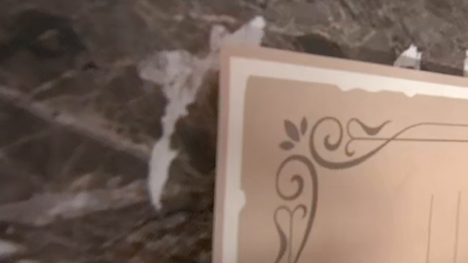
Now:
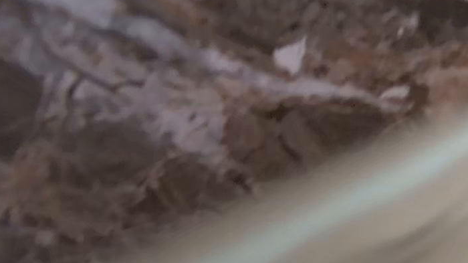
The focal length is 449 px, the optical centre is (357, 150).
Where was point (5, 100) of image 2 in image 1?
out of view
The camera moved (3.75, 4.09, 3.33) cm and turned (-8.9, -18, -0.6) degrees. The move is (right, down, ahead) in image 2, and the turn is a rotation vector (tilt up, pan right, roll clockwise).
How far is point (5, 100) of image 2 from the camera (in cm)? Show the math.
In image 1: out of view, so can't triangulate
Depth by eye ≈ 7.4 cm
